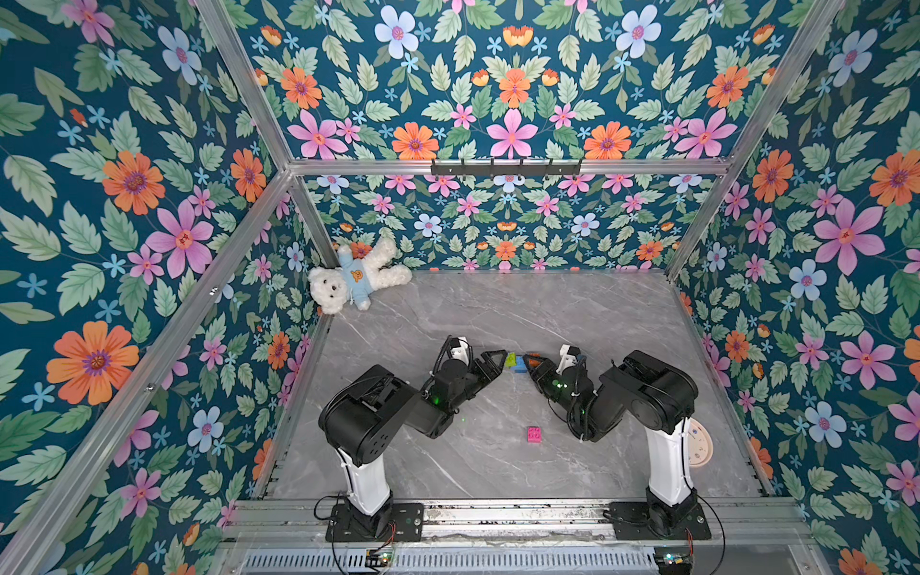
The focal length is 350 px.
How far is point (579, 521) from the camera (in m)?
0.763
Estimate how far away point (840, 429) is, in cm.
68.4
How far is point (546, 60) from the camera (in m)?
0.766
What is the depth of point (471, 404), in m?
0.929
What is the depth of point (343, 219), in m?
1.099
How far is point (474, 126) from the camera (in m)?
0.878
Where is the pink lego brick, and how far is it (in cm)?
(535, 434), 85.7 cm
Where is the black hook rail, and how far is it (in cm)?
(522, 169), 92.9 cm
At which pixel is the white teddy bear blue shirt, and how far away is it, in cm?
(352, 281), 109.9 cm
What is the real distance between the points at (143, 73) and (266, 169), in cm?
31.3
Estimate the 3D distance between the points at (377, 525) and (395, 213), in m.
0.817
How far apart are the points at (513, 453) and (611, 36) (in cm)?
95.1
